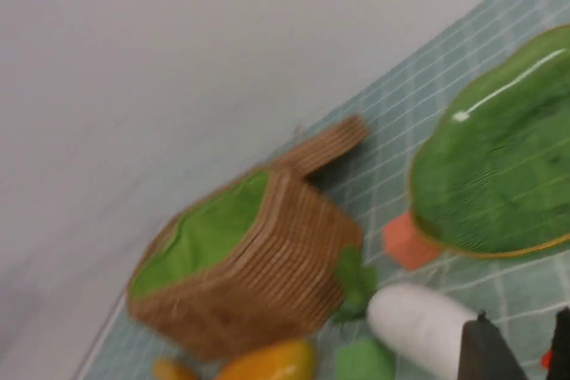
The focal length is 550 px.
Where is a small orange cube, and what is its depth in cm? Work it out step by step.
Location: (408, 247)
Edges: (388, 222), (425, 264)
Apparent span = √((425 - 388)² + (264 - 222)²) = 56 px
Actual span ≈ 5.0 cm
Depth = focal length · actual span / apparent span = 550 · 5.0 / 56 = 49.1 cm
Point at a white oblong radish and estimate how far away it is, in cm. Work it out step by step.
Location: (416, 319)
Edges: (405, 357), (437, 292)
Apparent span = √((437 - 405)² + (357 - 292)²) = 72 px
Actual span ≈ 5.2 cm
Depth = focal length · actual span / apparent span = 550 · 5.2 / 72 = 39.7 cm
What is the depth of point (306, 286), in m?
0.53
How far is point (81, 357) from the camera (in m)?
1.02
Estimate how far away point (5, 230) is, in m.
1.12
